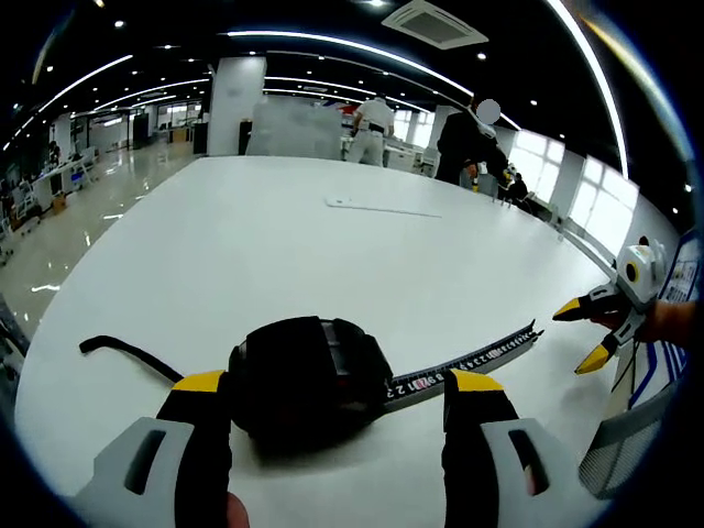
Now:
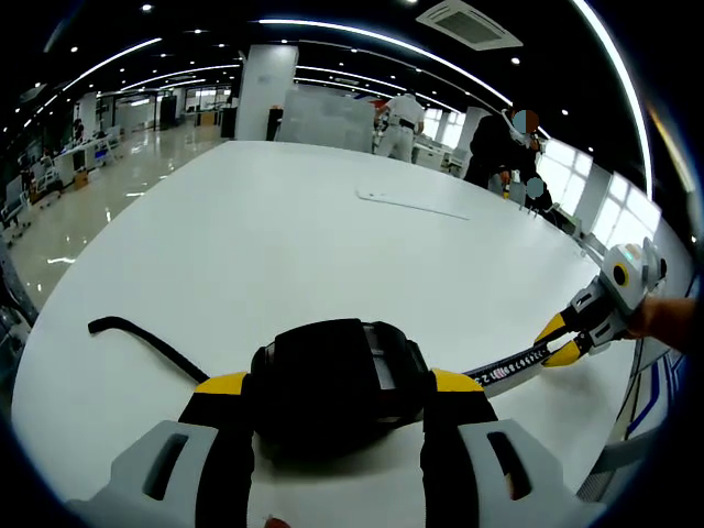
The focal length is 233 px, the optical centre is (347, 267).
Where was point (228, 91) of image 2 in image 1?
[198, 106]
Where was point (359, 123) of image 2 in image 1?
[328, 131]
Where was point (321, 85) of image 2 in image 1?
[290, 94]
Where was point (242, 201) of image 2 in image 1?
[216, 218]
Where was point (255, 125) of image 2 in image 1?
[227, 140]
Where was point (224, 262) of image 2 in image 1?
[202, 277]
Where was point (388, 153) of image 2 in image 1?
[359, 158]
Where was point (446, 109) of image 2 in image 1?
[415, 110]
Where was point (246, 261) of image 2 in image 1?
[223, 275]
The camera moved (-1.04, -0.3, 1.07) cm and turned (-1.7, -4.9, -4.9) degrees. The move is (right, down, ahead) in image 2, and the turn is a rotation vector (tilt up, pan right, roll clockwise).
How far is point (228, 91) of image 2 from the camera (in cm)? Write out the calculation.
Same point in image 1: (198, 106)
Lens distortion: too large to triangulate
Estimated depth ≈ 368.5 cm
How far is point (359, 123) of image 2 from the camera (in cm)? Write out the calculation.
Same point in image 1: (328, 131)
Lens distortion: too large to triangulate
Estimated depth ≈ 97.2 cm
